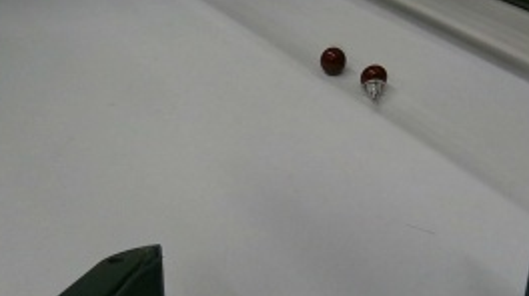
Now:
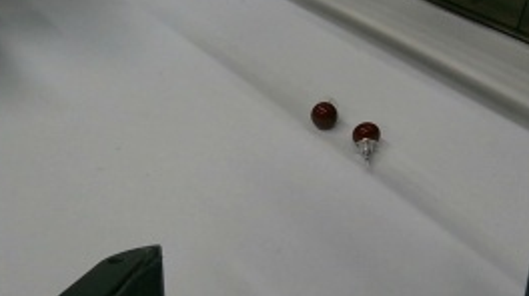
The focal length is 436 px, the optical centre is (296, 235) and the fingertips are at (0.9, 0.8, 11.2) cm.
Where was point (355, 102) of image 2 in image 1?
[361, 51]
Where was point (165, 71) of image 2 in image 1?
[174, 21]
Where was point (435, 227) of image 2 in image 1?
[442, 159]
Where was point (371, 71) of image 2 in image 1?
[377, 26]
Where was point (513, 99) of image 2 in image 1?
[512, 54]
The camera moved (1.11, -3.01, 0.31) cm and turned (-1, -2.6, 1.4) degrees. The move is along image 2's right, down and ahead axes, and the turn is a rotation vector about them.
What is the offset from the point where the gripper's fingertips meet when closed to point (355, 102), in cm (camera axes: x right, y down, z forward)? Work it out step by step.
Same point in image 1: (361, 51)
Lens distortion: small
Without the rotation = (361, 51) rotated by (1, 2.6, -1.4) degrees = (377, 39)
Disparity in y = 39 - 102 = -63 px
Pixels from centre = 39 - 235 = -196 px
Depth = (focal length × move down - pixels from centre × move ahead) / disparity = (436 × (-3.01) - (-196) × 0.31) / (-63) = (-1312.36 - (-60.76)) / (-63) = -1251.6 / (-63) = 19.9 cm
Right of the camera = (x - centre x) × depth / focal length = (355 - 296) × 19.9 / 436 = 2.7 cm
Down from the camera = (y - centre y) × depth / focal length = (102 - 235) × 19.9 / 436 = -6.1 cm
Offset = (right, down, depth) - fingertips = (2.7, -6.1, 19.9) - (0.9, 0.8, 11.2) = (1.8, -6.9, 8.7) cm
Between the fingers? no
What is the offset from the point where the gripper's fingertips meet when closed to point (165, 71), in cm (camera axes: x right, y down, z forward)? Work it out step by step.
Same point in image 1: (174, 21)
Lens distortion: small
Without the rotation = (174, 21) rotated by (1, 2.6, -1.4) degrees = (189, 17)
Disparity in y = 17 - 71 = -54 px
Pixels from centre = 17 - 235 = -218 px
Depth = (focal length × move down - pixels from centre × move ahead) / disparity = (436 × (-3.01) - (-218) × 0.31) / (-54) = (-1312.36 - (-67.58)) / (-54) = -1244.78 / (-54) = 23.1 cm
Right of the camera = (x - centre x) × depth / focal length = (165 - 296) × 23.1 / 436 = -6.9 cm
Down from the camera = (y - centre y) × depth / focal length = (71 - 235) × 23.1 / 436 = -8.7 cm
Offset = (right, down, depth) - fingertips = (-6.9, -8.7, 23.1) - (0.9, 0.8, 11.2) = (-7.8, -9.5, 11.9) cm
Between the fingers? no
